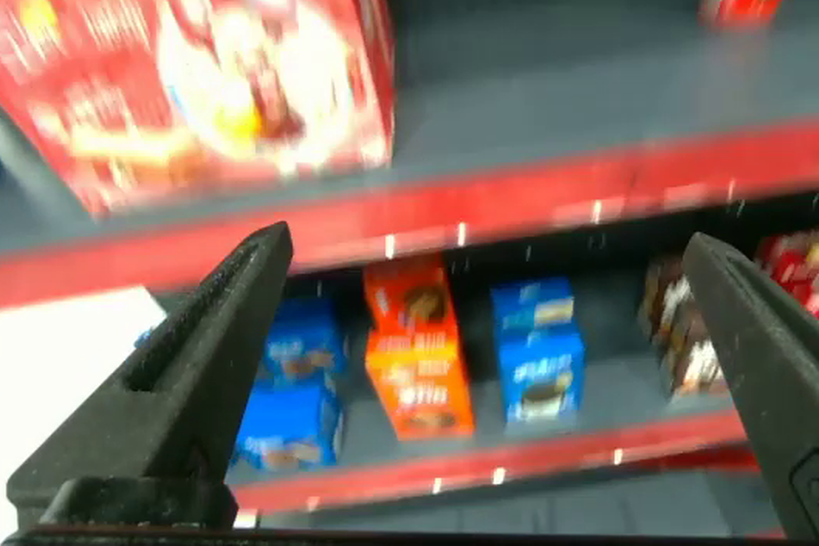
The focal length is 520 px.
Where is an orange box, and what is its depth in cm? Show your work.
Pixel: (414, 365)
Opposite edges: (375, 387), (466, 380)
Apparent size = √((466 - 375)² + (387 - 380)²) = 91 px
True size ≈ 10.3 cm
Depth = focal length · true size / apparent size = 520 · 10.3 / 91 = 58.9 cm
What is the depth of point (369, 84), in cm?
31.8
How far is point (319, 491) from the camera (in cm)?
66.2
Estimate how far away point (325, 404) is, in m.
0.64
